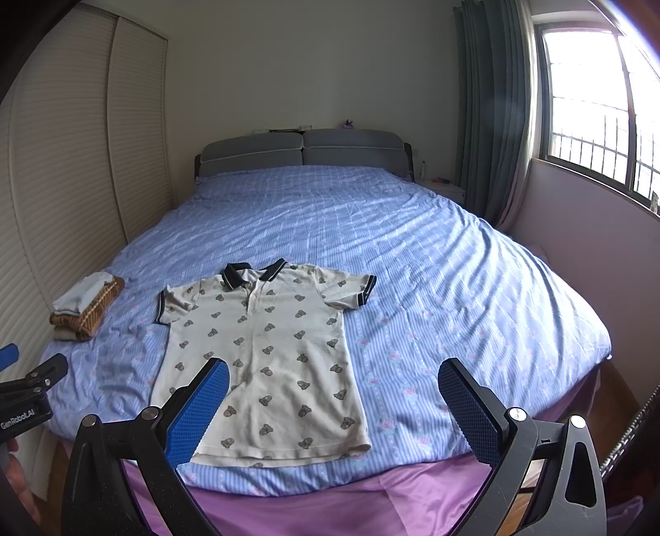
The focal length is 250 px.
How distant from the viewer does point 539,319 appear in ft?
1.588

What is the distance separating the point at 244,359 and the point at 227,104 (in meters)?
2.399

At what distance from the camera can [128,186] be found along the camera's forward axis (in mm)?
1367

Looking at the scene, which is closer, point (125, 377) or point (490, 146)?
point (125, 377)

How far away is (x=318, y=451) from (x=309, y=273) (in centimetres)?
42.0

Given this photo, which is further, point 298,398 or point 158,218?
point 158,218

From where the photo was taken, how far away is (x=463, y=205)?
2.195 meters

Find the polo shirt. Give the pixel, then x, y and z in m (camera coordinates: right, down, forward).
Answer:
(268, 351), at (-0.122, 0.126, 0.450)

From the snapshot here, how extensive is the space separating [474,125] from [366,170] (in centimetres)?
117.8

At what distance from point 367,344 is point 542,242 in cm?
167.1

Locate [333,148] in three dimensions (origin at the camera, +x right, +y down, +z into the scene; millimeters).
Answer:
(-6, -1130, 1899)

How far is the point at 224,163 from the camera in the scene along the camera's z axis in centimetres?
180.7

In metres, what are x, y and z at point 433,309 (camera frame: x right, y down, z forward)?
(0.225, 0.057, 0.540)

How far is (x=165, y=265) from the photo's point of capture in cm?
69.2

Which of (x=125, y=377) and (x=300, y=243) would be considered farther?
(x=300, y=243)

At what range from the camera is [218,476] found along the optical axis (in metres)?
0.259

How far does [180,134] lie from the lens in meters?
1.818

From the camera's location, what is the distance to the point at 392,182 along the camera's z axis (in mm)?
1604
